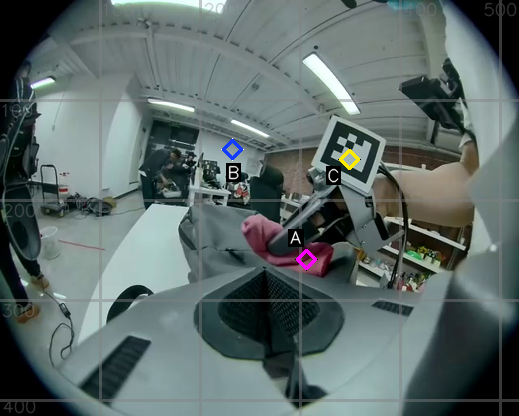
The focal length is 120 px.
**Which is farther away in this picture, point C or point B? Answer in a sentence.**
My answer is point B.

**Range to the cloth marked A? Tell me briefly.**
Roughly 0.16 m.

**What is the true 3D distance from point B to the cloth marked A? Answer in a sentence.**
They're about 5.16 m apart.

